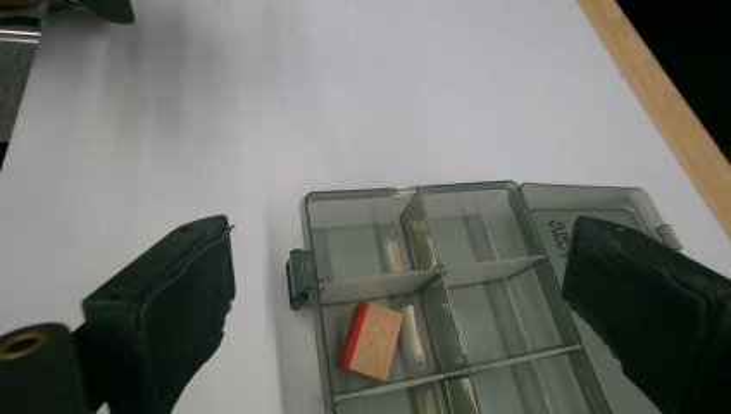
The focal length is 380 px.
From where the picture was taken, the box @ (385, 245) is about 23.5 cm away.
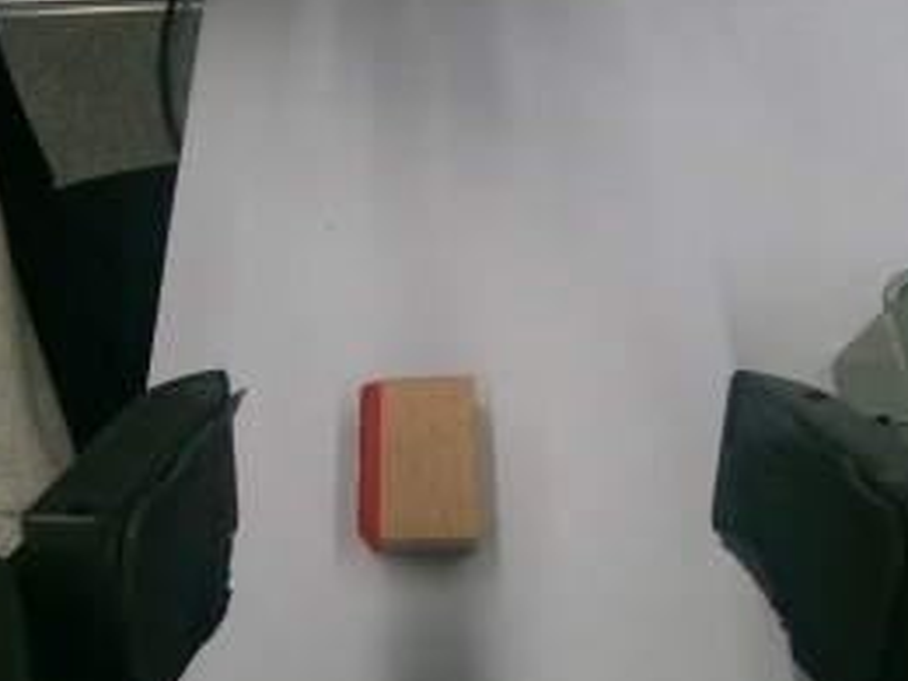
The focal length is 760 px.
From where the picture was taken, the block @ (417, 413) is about 16.2 cm away.
